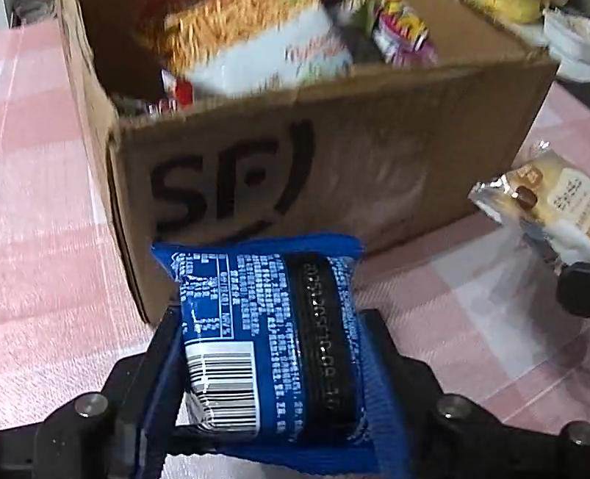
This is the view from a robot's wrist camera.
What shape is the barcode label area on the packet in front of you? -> It is roughly rectangular.
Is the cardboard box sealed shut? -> No, it's open.
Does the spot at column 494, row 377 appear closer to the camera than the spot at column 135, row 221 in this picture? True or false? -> False
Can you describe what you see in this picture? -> A blue printed packet is between my gripper's dark fingers, in front of an open cardboard box of packaged snacks on a pink-and-white checked cloth.
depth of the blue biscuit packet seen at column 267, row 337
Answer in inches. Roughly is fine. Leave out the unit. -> 4
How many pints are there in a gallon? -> Eight pints.
